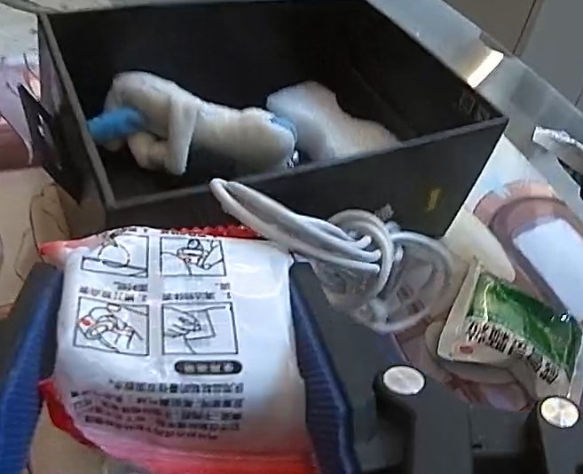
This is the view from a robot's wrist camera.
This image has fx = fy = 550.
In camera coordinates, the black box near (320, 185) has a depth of 0.181 m.
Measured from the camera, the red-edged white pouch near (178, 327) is 0.102 m away.
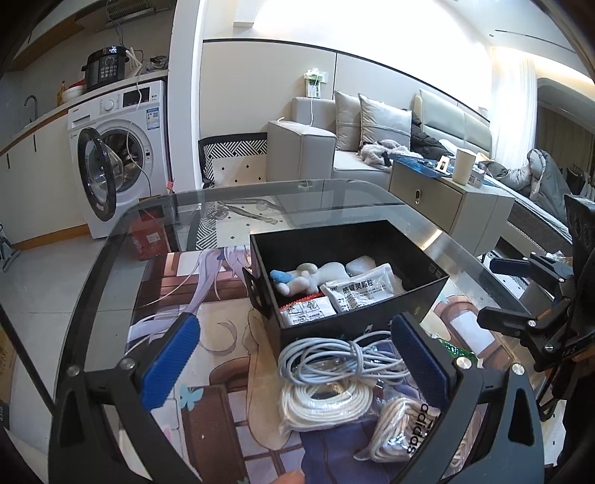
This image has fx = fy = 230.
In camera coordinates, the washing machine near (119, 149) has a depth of 0.838 m.
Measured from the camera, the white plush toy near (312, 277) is 0.245 m away.
